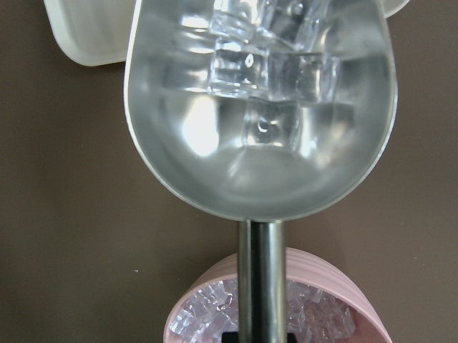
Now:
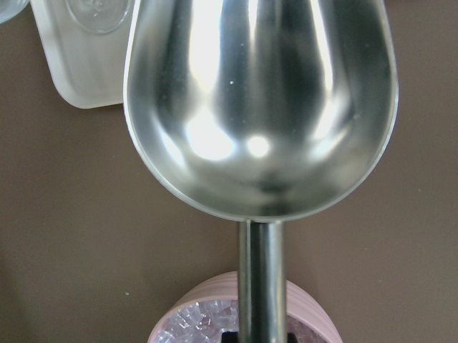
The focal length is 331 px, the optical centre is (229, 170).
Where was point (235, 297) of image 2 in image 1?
hidden
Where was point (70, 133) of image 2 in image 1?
[73, 95]
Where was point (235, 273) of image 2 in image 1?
hidden
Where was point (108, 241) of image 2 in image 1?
[116, 215]
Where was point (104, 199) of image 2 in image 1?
[112, 170]
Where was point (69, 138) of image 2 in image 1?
[72, 101]
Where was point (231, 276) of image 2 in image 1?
hidden
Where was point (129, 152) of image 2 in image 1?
hidden
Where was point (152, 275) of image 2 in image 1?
[164, 251]
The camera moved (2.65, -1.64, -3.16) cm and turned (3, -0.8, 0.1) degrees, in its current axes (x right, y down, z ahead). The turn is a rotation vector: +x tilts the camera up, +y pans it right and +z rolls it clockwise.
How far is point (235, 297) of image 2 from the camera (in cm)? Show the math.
Match in image 1: hidden, so can't triangulate
Estimated depth ~ 31.6 cm
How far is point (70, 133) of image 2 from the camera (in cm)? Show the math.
Match in image 1: (73, 95)
Lens distortion: small
Corrected for the turn = (73, 95) rotated by (-3, 0.8, -0.1) degrees = (80, 114)
Shift in y = 114 - 133 = -19 px
Pixels from centre = 114 - 170 = -56 px
Depth = (focal length * move down - pixels from centre * move ahead) / shift = (331 * (-1.64) - (-56) * (-3.16)) / (-19) = (-542.84 - 176.96) / (-19) = -719.8 / (-19) = 37.9 cm
